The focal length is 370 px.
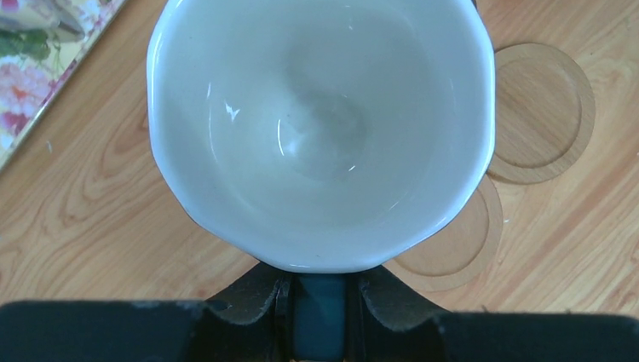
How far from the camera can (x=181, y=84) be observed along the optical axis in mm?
83

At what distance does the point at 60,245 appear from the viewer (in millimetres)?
225

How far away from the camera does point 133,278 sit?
228 mm

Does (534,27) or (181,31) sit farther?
(534,27)

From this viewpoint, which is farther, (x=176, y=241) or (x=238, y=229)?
(x=176, y=241)

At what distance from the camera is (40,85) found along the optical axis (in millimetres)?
219

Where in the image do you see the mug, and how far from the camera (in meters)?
[322, 120], 0.106 meters

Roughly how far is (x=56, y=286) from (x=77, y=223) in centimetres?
4.2

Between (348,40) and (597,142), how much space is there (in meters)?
0.23

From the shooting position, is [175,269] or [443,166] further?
[175,269]

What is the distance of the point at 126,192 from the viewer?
227mm

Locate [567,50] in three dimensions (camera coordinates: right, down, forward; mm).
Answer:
(163, -86, 240)

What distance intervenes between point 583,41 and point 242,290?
0.27 metres

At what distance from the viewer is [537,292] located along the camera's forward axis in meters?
0.24

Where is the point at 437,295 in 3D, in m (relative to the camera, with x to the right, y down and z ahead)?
(0.078, 0.075, 0.239)

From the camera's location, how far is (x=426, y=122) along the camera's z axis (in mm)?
92

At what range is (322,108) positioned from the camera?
0.349 feet

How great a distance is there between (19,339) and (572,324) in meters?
0.05
